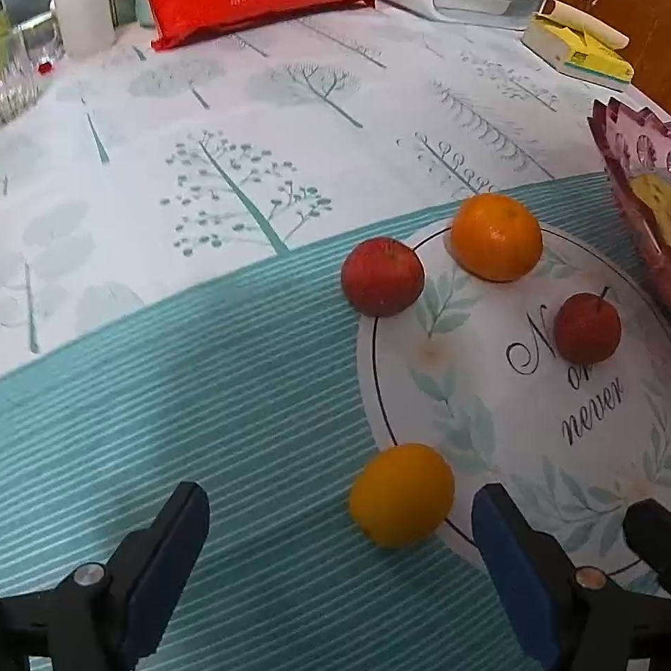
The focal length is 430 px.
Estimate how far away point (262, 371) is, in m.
0.17
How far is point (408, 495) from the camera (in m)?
0.12
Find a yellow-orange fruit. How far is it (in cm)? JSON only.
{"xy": [401, 494], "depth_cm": 12.4}
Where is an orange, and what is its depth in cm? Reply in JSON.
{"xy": [496, 237], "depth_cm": 17.6}
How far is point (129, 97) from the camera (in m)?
0.26
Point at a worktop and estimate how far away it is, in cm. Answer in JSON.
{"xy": [199, 186], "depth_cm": 21.4}
